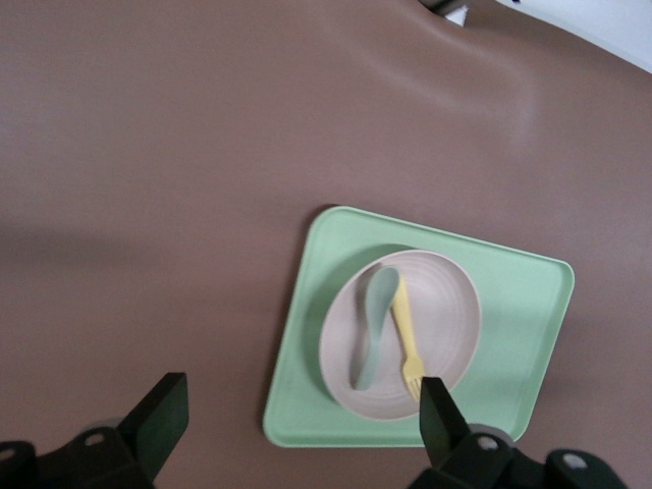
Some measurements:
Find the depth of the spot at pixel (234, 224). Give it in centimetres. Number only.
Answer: 36.7
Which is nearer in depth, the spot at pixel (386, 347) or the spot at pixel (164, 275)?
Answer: spot at pixel (164, 275)
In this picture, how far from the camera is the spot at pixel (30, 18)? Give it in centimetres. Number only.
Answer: 28.9
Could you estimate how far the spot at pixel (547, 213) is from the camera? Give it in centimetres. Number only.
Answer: 49.1
